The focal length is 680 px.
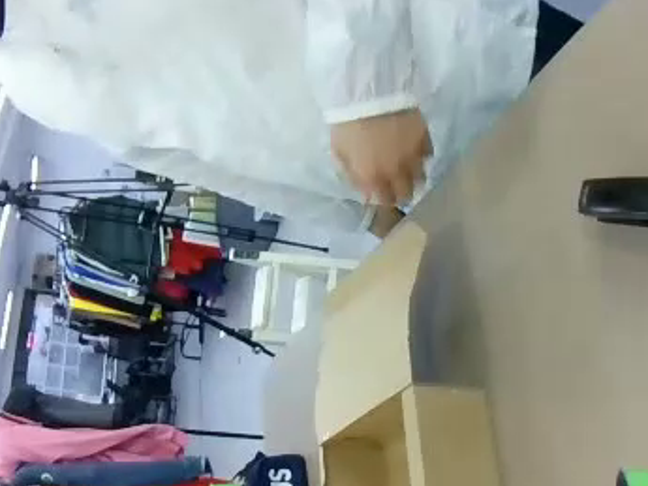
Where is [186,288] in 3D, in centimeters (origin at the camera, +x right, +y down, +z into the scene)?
(-102.0, 32.2, 496.2)

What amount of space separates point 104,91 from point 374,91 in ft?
1.11

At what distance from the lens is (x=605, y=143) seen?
54.2 centimetres

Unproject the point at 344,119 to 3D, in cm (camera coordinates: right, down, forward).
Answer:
(1.7, -11.1, 60.1)

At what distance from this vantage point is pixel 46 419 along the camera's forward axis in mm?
2171

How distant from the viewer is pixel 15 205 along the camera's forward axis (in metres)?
2.60

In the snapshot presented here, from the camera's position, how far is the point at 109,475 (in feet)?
6.67

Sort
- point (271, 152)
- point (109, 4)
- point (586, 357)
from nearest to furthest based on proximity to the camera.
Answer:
1. point (586, 357)
2. point (109, 4)
3. point (271, 152)

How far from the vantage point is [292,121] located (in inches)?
29.94

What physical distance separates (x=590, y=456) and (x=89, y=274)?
4.60m

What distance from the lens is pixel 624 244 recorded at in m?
0.50

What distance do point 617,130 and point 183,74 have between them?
0.46 meters

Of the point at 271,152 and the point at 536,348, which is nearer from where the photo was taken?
the point at 536,348

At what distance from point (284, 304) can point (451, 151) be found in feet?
7.85

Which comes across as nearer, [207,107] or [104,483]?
[207,107]

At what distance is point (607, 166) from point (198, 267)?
15.101ft

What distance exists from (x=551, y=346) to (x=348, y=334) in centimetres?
29.2

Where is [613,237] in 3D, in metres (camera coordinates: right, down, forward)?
(0.234, -0.007, 0.517)

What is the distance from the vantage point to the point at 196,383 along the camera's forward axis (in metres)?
5.88

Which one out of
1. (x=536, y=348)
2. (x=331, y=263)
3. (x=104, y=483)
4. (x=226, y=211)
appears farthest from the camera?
(x=226, y=211)

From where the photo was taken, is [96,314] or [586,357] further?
[96,314]

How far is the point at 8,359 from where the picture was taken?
22.092 ft

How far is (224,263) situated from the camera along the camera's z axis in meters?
5.20
